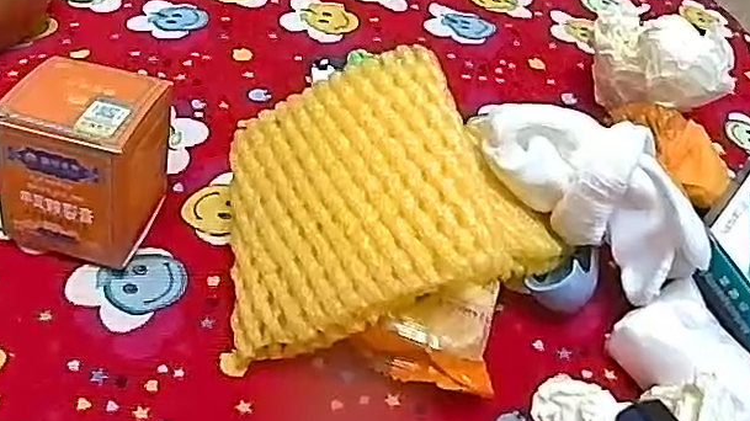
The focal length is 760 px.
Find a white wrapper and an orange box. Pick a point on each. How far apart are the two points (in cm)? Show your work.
White wrapper: pixel (689, 357), depth ≈ 20.8 cm
Orange box: pixel (81, 158), depth ≈ 21.1 cm
Offset across the image ≈ 19.3 cm
Depth offset = 21.1 − 20.8 = 0.3 cm
Total distance = √(offset across the image² + depth offset²) = √(19.3² + 0.3²) = 19.3 cm
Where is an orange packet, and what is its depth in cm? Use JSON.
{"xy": [430, 345], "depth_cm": 20.5}
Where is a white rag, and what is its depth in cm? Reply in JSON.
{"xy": [602, 182], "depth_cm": 21.9}
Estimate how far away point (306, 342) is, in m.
0.21
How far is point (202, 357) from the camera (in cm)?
22.1
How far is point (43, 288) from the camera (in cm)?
23.2
